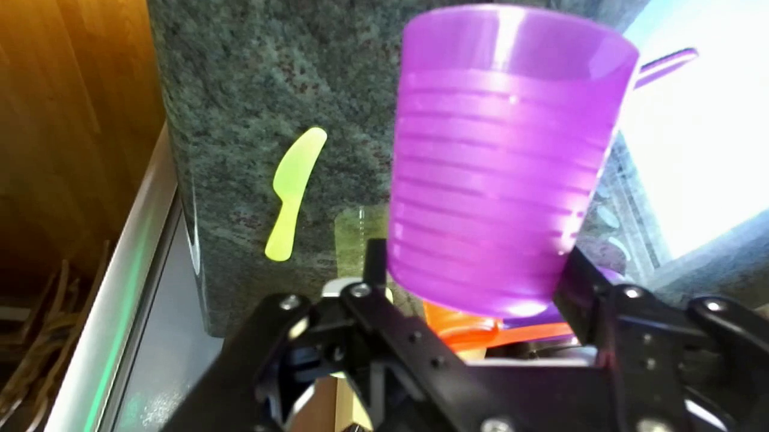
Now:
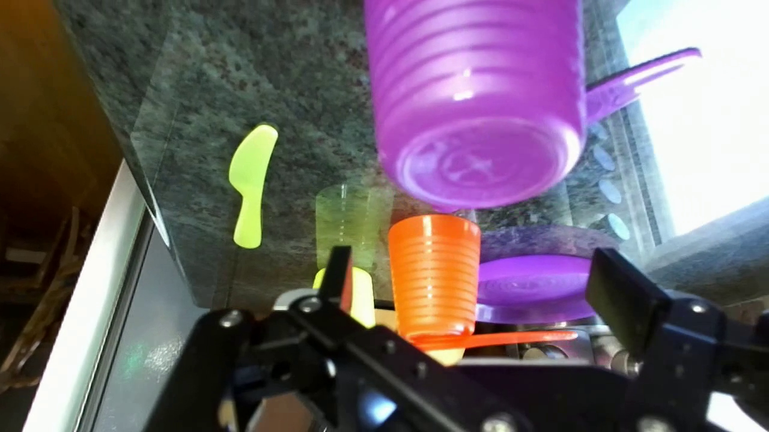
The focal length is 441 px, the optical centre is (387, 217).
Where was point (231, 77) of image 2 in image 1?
[295, 80]
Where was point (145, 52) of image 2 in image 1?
[224, 57]
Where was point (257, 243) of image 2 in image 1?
[287, 256]
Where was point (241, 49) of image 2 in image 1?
[309, 53]
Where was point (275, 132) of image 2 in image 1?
[324, 134]
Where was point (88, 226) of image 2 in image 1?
[76, 279]
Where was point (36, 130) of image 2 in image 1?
[33, 182]
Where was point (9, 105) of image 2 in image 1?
[9, 158]
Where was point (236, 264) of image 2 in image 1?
[260, 283]
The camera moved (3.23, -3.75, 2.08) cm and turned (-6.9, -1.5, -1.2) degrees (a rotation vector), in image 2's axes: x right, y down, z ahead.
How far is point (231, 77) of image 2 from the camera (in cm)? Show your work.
Match in image 1: (295, 80)
Lens distortion: small
Corrected for the turn = (295, 80) rotated by (6.9, 1.5, 1.2) degrees = (307, 18)
Shift in x = 307 - 231 = 76 px
Pixels from centre = 307 - 387 = -80 px
Depth = (focal length * move right - pixels from centre * move ahead) / shift = (441 * 3.23 - (-80) * 2.08) / 76 = (1424.43 - (-166.4)) / 76 = 1590.83 / 76 = 20.9 cm
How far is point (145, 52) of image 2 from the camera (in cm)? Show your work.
Match in image 1: (224, 57)
Lens distortion: small
Corrected for the turn = (224, 57) rotated by (6.9, 1.5, 1.2) degrees = (233, -8)
Shift in x = 233 - 145 = 88 px
Pixels from centre = 233 - 387 = -154 px
Depth = (focal length * move right - pixels from centre * move ahead) / shift = (441 * 3.23 - (-154) * 2.08) / 88 = (1424.43 - (-320.32)) / 88 = 1744.75 / 88 = 19.8 cm
